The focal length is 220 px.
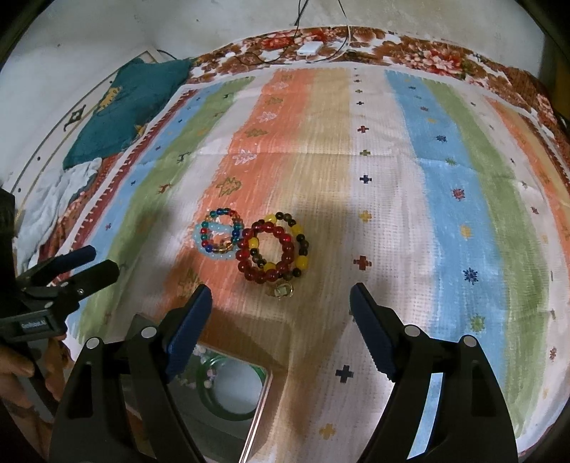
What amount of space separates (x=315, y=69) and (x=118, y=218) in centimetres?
61.8

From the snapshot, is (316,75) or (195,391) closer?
(195,391)

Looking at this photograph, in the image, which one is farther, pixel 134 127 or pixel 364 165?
pixel 134 127

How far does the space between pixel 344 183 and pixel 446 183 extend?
15.3 centimetres

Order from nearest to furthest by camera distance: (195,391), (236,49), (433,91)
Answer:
(195,391)
(433,91)
(236,49)

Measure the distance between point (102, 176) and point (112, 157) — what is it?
8.8cm

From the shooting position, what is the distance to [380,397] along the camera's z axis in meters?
0.141

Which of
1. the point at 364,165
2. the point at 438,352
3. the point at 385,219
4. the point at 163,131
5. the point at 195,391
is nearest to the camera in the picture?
the point at 438,352

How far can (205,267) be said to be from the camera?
0.825ft

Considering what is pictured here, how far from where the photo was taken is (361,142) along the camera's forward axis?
306 mm

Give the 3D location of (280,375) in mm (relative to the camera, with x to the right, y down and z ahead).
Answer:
(-4, 132, 173)

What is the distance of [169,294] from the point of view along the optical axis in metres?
0.241

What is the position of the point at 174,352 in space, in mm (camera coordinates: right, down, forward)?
(-42, 46, 68)

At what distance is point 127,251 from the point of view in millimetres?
290

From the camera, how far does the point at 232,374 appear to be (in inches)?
7.03

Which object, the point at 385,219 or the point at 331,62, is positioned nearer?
the point at 385,219

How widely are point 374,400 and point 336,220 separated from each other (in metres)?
0.197

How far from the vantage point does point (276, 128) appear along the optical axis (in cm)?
36.8

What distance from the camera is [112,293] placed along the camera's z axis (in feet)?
0.831

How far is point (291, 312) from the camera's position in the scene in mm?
207

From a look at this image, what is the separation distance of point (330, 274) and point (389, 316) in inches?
5.32

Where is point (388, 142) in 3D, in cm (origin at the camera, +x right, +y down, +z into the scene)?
(16.4, -14.3, 29.5)

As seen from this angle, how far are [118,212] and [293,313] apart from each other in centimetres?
39.5
